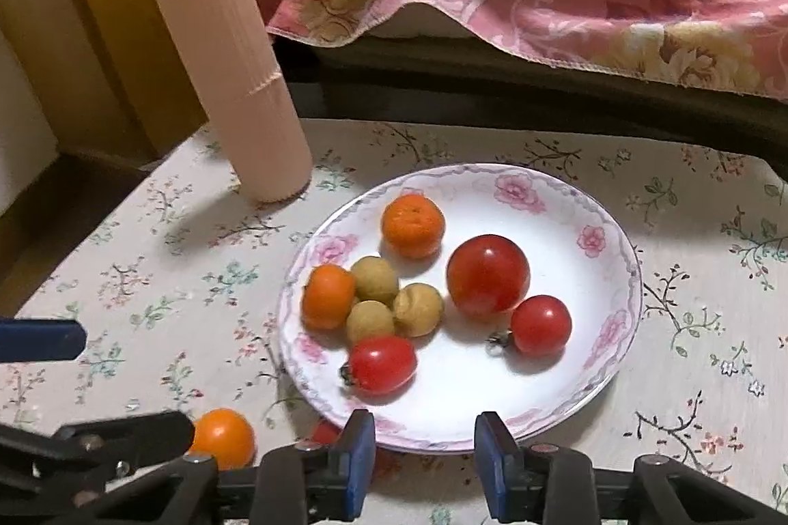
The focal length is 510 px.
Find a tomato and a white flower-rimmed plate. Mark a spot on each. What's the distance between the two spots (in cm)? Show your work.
Tomato: pixel (487, 267), depth ~ 23.8 cm
White flower-rimmed plate: pixel (582, 261), depth ~ 26.4 cm
Gap in the image plane ~ 5.6 cm
Depth gap = 26.4 - 23.8 = 2.6 cm
Distance = sqrt(gap in the image plane**2 + depth gap**2) = sqrt(5.6**2 + 2.6**2) = 6.2 cm
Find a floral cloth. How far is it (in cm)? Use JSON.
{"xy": [746, 375], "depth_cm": 21.7}
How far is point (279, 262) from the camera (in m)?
0.33
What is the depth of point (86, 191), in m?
0.94
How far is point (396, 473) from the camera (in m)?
0.23
